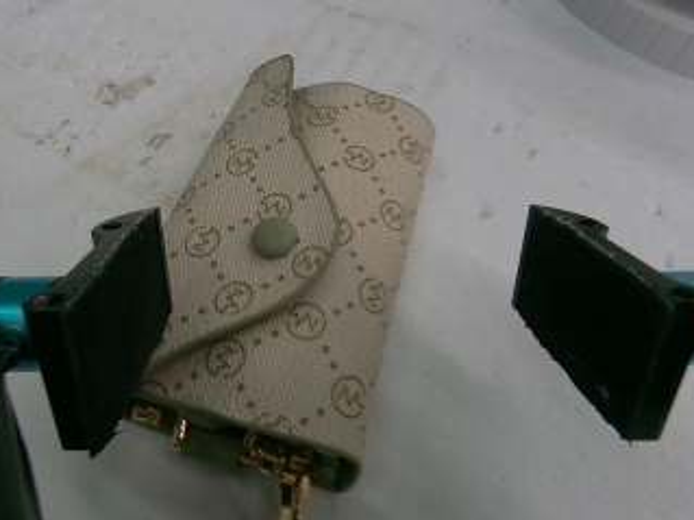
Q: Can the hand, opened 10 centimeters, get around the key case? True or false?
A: True.
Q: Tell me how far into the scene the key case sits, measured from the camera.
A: Around 10.4 centimeters.
